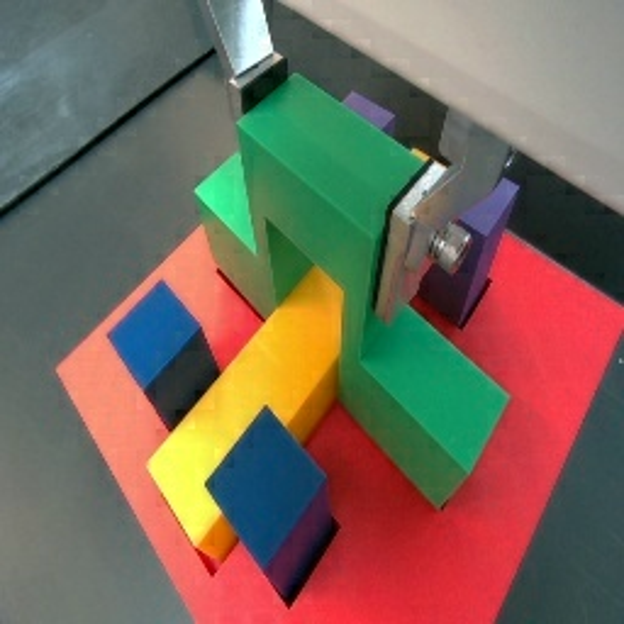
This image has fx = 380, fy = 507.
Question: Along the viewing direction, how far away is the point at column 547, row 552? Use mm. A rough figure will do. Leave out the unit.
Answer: 205

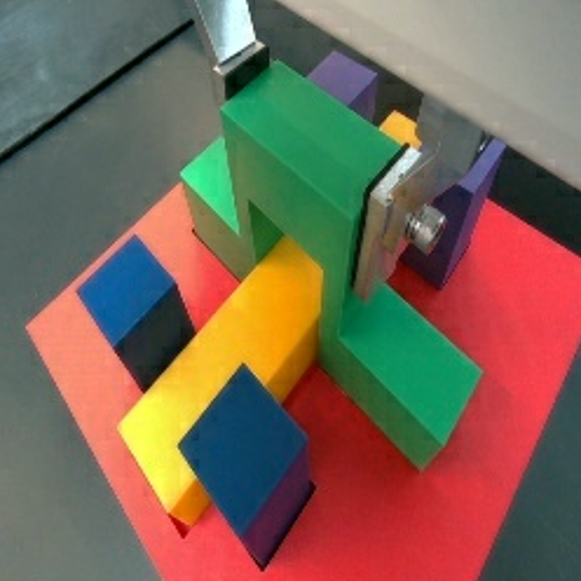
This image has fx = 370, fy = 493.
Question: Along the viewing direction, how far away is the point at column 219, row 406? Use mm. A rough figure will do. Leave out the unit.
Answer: 121

